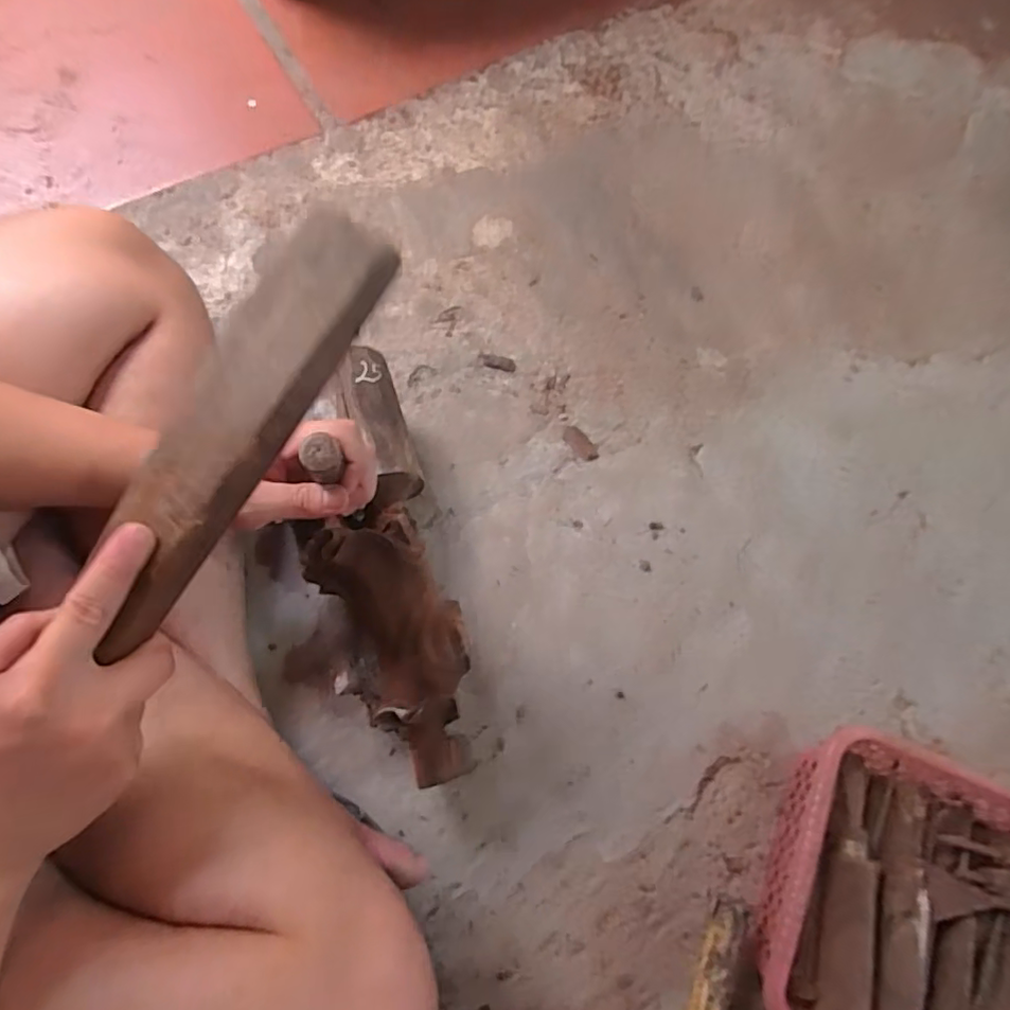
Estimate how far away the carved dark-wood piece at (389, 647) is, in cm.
49.2
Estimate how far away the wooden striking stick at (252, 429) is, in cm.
28.4
